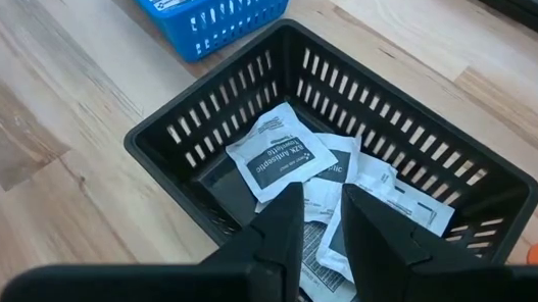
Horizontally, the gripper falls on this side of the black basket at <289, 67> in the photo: right
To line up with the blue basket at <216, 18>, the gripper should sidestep left.
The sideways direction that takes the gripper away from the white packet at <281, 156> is right.
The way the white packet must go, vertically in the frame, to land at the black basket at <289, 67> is up.
